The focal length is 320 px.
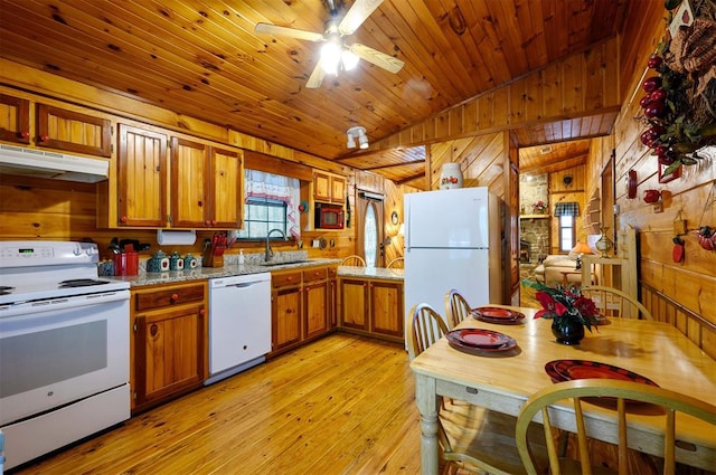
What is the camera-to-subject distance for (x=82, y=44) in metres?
2.00

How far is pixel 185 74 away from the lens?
8.01 ft

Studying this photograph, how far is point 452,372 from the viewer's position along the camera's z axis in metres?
1.14

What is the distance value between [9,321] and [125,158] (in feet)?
4.20

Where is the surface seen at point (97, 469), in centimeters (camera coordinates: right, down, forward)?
(-138, 123, 171)

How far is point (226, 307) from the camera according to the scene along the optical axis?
271cm

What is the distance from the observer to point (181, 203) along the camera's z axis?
9.09ft

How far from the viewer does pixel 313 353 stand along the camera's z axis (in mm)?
3344

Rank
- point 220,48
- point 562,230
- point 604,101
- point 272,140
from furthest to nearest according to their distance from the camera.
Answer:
point 562,230 > point 272,140 > point 604,101 > point 220,48

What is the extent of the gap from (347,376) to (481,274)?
4.83 ft

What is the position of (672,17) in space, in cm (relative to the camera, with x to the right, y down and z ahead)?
(110, -77, 113)

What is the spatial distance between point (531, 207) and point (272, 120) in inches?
323

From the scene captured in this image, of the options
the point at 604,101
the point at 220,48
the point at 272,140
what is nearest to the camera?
the point at 220,48

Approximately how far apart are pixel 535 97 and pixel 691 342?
109 inches

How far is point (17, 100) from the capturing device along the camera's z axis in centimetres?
196

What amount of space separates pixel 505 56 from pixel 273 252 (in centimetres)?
318

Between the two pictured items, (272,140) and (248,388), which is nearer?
(248,388)

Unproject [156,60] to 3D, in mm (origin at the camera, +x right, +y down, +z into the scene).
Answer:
(-1411, -1235, 2252)

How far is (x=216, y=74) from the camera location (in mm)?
2518

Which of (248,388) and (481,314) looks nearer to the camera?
(481,314)

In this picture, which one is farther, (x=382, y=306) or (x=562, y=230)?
(x=562, y=230)

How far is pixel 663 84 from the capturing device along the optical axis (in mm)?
1224

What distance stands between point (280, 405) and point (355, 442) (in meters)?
0.69
